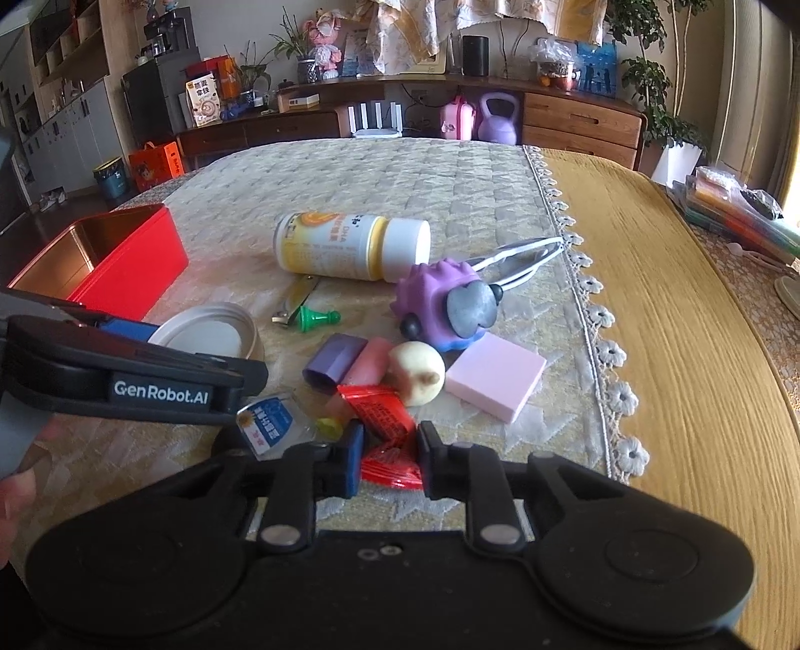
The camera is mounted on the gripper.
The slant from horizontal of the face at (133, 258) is 90°.
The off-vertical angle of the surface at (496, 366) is 88°.
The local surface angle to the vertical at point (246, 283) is 90°.
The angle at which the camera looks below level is 43°.
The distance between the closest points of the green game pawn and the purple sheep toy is 4 cm.
